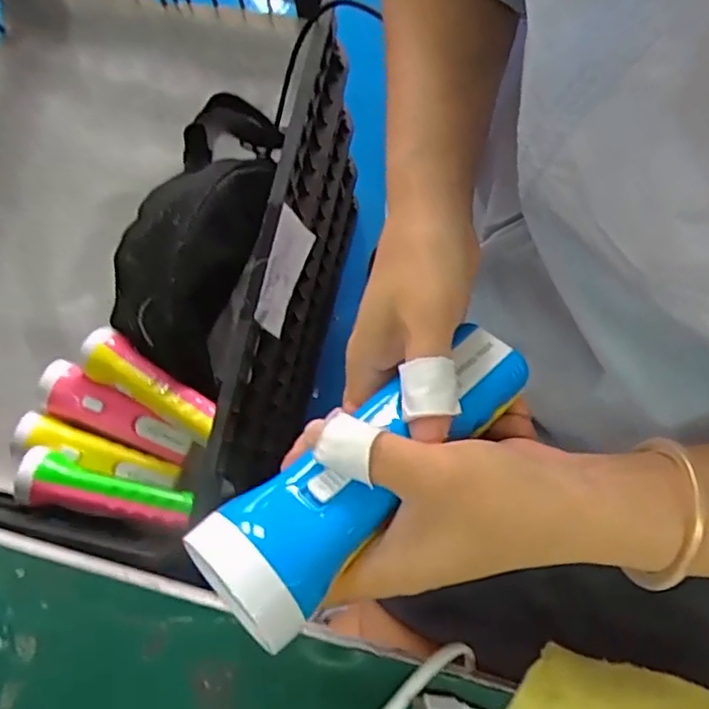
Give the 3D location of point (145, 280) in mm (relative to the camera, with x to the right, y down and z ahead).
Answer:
(-208, -74, 616)

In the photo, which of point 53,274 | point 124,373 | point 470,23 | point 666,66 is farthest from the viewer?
point 53,274

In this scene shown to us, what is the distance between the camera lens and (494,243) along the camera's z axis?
0.37 meters

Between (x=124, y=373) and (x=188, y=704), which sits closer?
(x=188, y=704)

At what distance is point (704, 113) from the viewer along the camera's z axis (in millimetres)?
187

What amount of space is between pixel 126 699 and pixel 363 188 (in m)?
0.89

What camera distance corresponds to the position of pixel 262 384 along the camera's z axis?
660 millimetres

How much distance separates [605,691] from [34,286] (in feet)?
2.12

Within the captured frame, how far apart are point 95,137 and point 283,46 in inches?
9.40

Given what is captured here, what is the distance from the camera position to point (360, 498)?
23.5 centimetres

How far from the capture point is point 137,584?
29.0 centimetres

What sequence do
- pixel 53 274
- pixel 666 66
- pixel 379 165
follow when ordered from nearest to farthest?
1. pixel 666 66
2. pixel 53 274
3. pixel 379 165

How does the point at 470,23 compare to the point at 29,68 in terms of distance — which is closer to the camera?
the point at 470,23

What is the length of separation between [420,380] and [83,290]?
20.62 inches

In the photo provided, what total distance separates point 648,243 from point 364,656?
0.699ft

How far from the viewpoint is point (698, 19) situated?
17.3 cm

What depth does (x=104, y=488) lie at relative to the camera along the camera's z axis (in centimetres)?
56.0

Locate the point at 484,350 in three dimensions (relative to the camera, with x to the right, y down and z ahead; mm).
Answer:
(59, -2, 280)

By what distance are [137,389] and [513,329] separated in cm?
38.2

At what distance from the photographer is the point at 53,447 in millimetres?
599

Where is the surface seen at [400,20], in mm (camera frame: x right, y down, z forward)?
(22, -163, 302)

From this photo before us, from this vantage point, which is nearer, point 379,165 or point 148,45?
point 148,45

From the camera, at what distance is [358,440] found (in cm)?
22.7
